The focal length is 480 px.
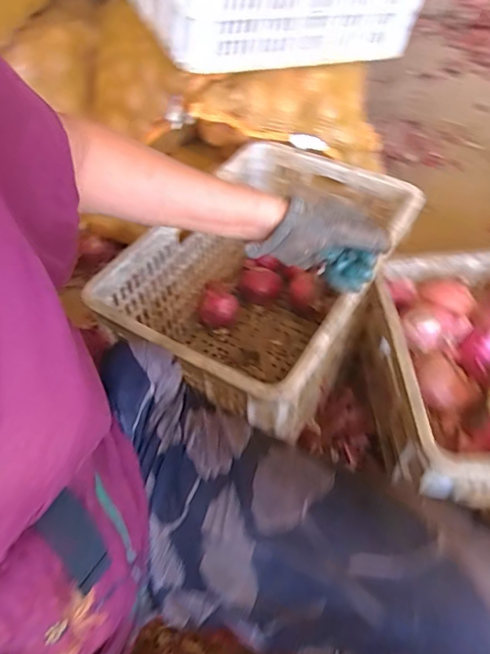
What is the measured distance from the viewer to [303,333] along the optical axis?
1.041 meters

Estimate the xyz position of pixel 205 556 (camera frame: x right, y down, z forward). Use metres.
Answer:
(-0.031, 0.182, 0.384)

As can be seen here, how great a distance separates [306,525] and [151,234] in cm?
58.2

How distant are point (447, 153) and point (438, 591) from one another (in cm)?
142.0

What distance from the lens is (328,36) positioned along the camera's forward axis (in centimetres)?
95.4

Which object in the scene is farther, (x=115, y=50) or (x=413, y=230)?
(x=413, y=230)

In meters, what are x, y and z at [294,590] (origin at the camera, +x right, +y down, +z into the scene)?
(0.035, 0.190, 0.350)

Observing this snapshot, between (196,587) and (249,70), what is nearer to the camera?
(196,587)

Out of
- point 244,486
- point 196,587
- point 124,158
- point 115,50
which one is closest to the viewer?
point 244,486

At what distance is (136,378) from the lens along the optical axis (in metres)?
0.435

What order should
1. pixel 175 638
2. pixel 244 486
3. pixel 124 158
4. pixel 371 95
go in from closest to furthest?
1. pixel 244 486
2. pixel 124 158
3. pixel 175 638
4. pixel 371 95

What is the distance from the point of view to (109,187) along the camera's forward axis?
18.49 inches

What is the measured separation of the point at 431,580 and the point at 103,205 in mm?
421

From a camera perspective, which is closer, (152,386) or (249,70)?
(152,386)

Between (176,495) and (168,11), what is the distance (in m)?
0.801

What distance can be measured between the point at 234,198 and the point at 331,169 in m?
0.499

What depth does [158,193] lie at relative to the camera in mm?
483

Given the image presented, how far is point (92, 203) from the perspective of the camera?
477 millimetres

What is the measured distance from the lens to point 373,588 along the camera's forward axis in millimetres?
324

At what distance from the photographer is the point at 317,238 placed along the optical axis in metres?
0.517

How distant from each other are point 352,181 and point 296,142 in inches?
7.46

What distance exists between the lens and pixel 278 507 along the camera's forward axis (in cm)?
36.7

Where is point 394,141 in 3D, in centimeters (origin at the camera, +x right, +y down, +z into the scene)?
(45.5, -56.6, 147.7)
